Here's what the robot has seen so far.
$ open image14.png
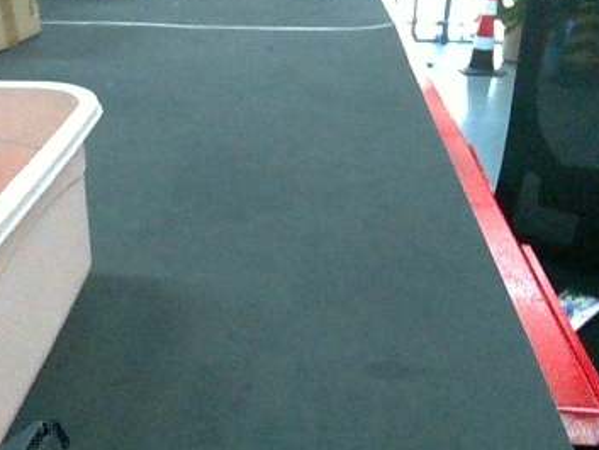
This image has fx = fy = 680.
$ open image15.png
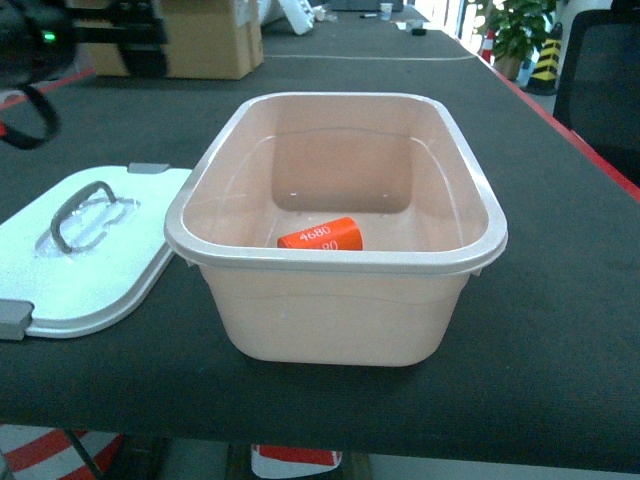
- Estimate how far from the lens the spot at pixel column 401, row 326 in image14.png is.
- 49.9 centimeters
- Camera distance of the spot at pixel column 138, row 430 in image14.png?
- 39.1 centimeters
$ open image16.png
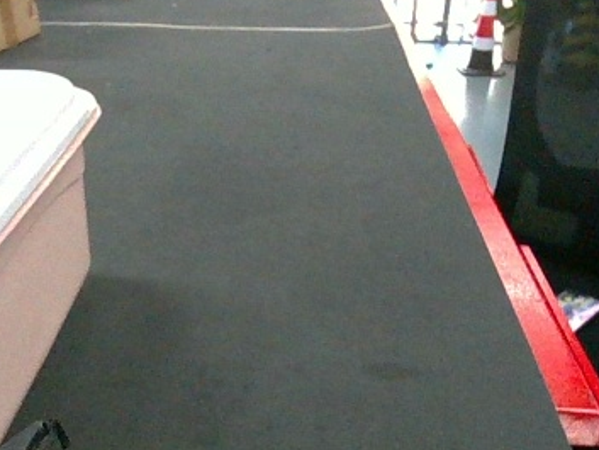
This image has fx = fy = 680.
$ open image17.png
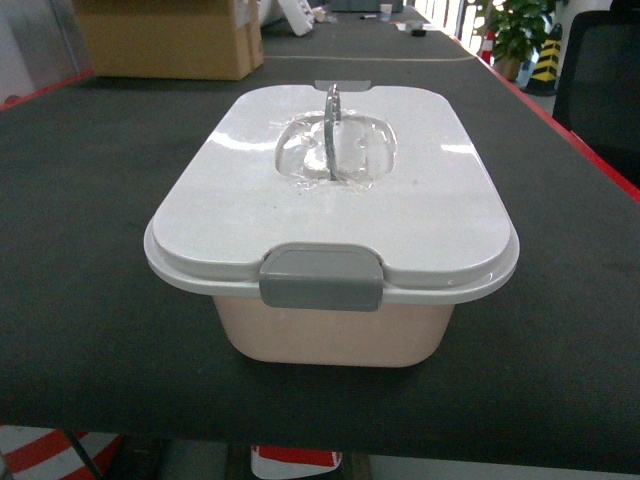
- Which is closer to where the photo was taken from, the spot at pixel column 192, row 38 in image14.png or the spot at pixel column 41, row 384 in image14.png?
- the spot at pixel column 41, row 384 in image14.png
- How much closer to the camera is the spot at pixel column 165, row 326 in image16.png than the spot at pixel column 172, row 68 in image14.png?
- 69.0 centimeters
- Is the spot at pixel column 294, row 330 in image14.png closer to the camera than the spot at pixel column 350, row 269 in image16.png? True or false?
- true
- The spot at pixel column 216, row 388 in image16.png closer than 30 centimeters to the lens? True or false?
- false
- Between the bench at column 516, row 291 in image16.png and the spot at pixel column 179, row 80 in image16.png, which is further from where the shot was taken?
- the spot at pixel column 179, row 80 in image16.png
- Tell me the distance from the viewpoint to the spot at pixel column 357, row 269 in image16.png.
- 57.7 centimeters
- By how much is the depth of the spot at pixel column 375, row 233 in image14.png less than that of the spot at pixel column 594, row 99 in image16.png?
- 68.5 centimeters
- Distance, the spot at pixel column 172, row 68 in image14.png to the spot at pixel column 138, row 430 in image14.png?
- 88.5 centimeters
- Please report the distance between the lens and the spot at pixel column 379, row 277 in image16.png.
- 56.6 centimeters
